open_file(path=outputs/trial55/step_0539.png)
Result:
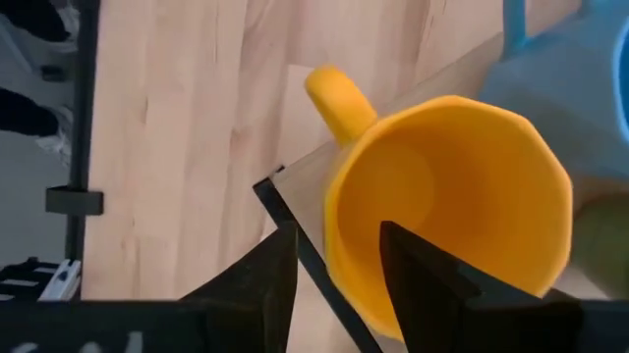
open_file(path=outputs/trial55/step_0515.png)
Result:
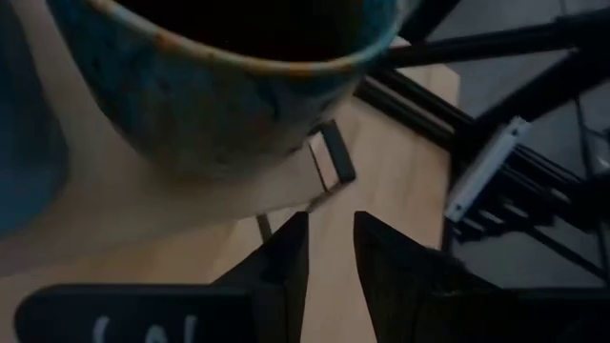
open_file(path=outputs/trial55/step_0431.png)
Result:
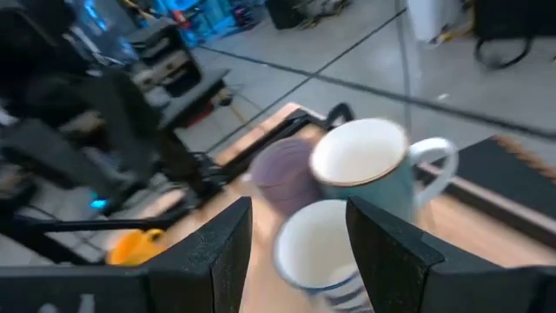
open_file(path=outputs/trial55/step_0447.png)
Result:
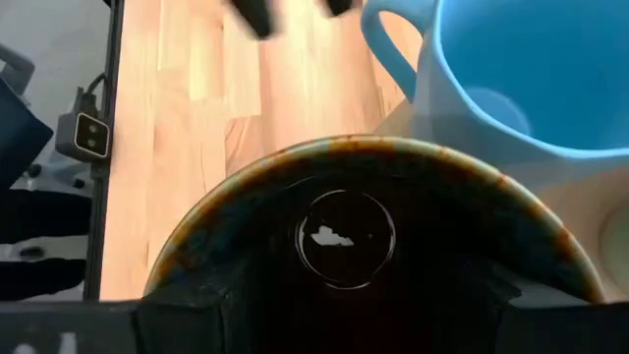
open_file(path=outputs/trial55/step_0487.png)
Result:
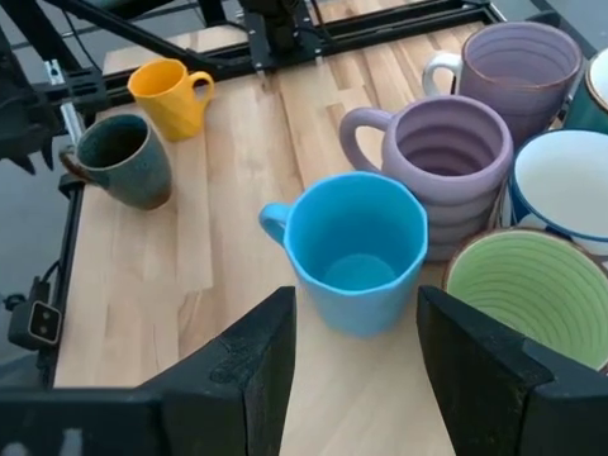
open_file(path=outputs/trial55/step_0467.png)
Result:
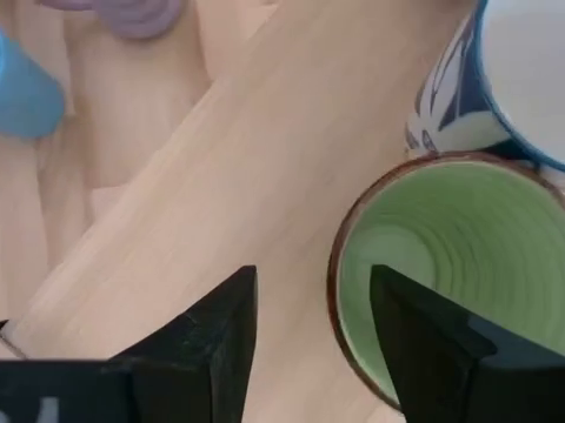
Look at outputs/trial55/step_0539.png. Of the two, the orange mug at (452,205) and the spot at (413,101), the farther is the spot at (413,101).
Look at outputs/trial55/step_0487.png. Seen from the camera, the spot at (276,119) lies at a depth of 67.5 cm.
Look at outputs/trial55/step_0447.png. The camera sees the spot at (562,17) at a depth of 13.5 cm.
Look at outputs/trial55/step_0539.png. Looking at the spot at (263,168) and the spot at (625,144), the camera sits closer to the spot at (625,144).
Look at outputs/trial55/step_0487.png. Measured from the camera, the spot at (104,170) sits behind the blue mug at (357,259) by 17.9 cm.
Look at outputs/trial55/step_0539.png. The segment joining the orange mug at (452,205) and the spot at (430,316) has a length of 9.3 cm.
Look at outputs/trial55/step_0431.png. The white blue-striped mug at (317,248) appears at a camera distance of 23.7 cm.
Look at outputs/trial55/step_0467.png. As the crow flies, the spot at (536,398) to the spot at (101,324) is 22.9 cm.
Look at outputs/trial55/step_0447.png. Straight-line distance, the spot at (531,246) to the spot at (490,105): 13.5 cm.
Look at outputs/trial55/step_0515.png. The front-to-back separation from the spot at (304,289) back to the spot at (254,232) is 22.0 cm.
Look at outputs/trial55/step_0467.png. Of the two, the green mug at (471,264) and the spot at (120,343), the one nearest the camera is the green mug at (471,264).
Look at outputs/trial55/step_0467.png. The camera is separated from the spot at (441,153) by 13.1 cm.
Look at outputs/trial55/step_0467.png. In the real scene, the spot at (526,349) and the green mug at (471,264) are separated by 13.0 cm, point to point.
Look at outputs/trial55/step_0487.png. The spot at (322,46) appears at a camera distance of 73.5 cm.
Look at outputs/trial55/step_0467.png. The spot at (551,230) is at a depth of 13.3 cm.
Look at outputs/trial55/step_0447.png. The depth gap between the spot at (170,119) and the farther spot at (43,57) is 111.5 cm.
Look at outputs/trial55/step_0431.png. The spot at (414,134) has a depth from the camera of 177.5 cm.
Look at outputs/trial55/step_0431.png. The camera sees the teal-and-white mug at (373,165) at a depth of 25.1 cm.
